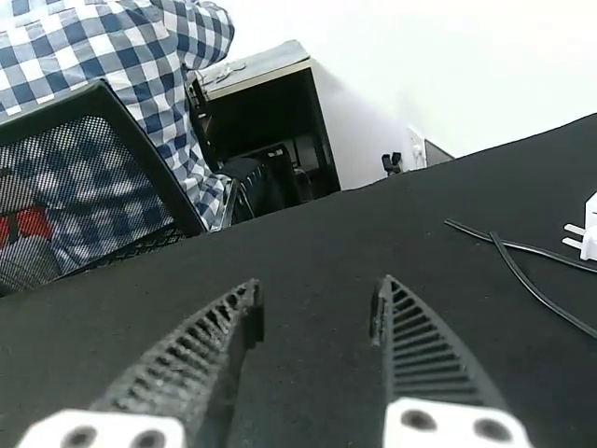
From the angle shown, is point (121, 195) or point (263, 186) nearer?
point (121, 195)

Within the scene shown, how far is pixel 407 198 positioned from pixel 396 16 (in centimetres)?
75.9

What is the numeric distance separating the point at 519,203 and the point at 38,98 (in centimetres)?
56.9

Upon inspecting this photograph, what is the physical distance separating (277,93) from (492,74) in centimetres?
59.9

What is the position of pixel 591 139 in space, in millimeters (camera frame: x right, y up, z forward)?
(265, 70, 376)

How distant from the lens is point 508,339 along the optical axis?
0.797 ft

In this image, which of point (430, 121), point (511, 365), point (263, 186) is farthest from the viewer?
point (430, 121)

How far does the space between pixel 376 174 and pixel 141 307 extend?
1067 millimetres

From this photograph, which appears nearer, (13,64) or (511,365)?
(511,365)

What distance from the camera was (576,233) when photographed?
0.292 meters

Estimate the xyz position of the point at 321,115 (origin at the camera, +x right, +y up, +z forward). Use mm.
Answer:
(79, 287, 1181)

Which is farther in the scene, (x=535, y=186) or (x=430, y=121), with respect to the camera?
(x=430, y=121)

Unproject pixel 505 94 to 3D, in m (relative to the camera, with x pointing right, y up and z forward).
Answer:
(0.335, 0.195, 0.672)

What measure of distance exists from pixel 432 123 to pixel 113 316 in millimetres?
801

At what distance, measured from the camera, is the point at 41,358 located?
0.358 meters

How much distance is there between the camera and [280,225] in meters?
0.409

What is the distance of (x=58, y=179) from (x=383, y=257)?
1.495 feet

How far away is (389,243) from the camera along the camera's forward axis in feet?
1.117

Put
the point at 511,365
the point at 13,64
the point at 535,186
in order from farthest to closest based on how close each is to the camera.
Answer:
the point at 13,64 → the point at 535,186 → the point at 511,365

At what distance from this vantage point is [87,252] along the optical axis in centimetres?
63.8

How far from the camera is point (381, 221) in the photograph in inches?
14.45

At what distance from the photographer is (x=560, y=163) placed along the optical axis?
14.19 inches

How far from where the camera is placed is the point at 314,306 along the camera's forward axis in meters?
0.308
